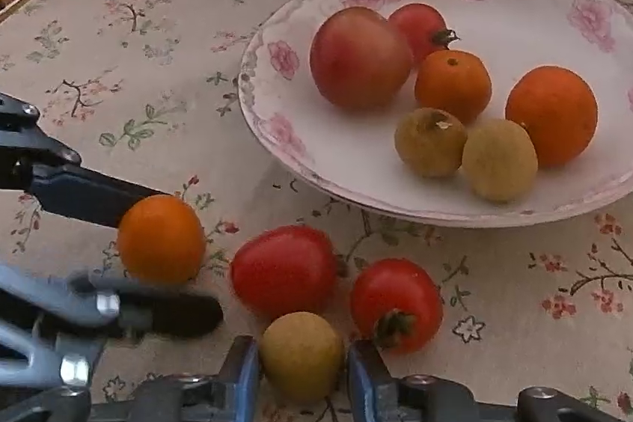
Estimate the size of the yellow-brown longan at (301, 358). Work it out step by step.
True span ≈ 2.4 cm
Edge pixels: (273, 387), (333, 327)
Span in the image = sqrt((333 - 273)^2 + (387 - 327)^2) = 85 px
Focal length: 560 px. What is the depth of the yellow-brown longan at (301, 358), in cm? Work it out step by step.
Depth = focal length * true span / span in the image = 560 * 2.4 / 85 = 15.8 cm
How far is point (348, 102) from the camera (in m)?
0.226
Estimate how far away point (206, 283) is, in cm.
20.0
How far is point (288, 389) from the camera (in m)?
0.155
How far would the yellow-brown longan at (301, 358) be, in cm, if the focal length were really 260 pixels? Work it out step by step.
Depth = focal length * true span / span in the image = 260 * 2.4 / 85 = 7.3 cm
